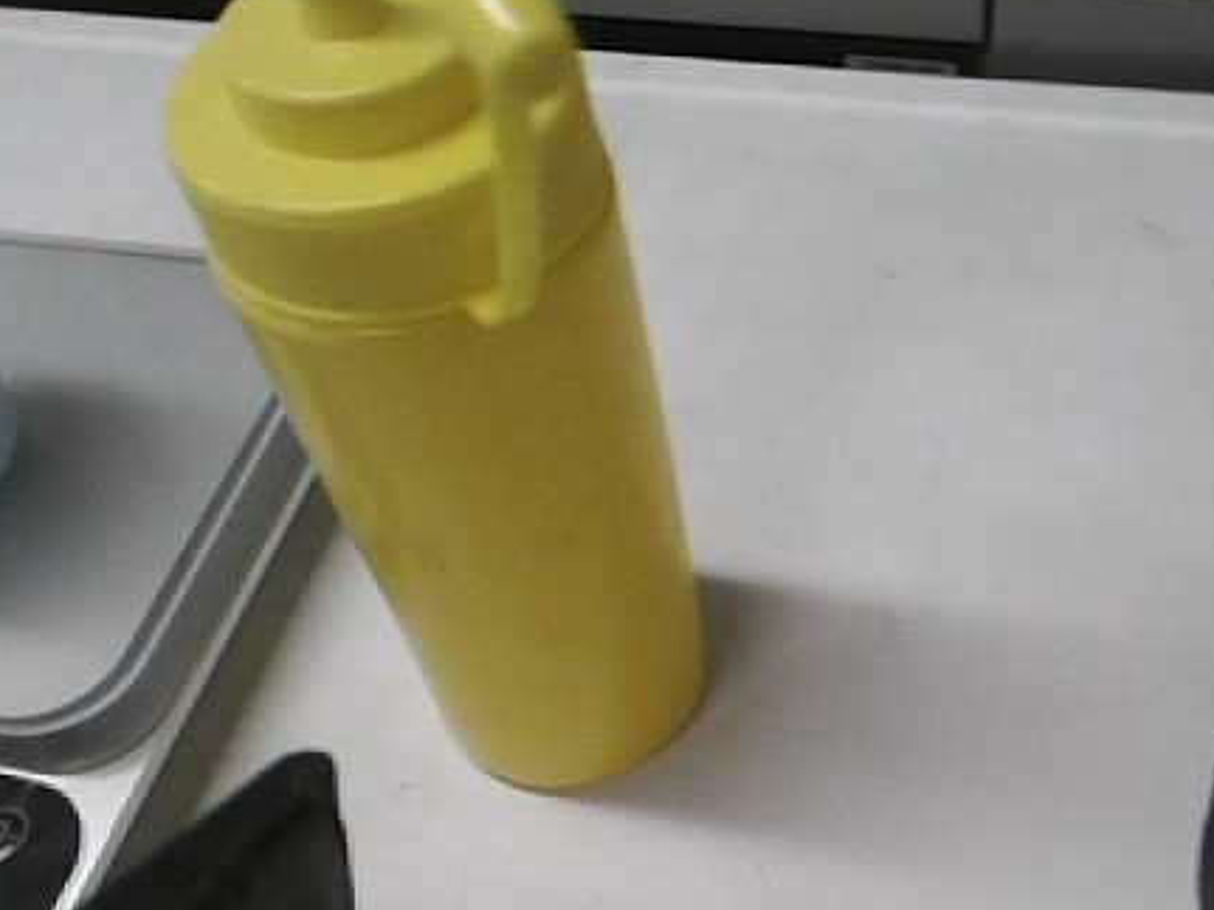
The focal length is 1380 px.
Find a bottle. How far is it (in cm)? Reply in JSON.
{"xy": [378, 125], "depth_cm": 18.5}
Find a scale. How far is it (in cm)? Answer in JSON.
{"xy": [97, 581], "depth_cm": 30.4}
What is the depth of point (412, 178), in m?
0.185
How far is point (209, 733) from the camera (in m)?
0.320
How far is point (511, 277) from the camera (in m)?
0.183
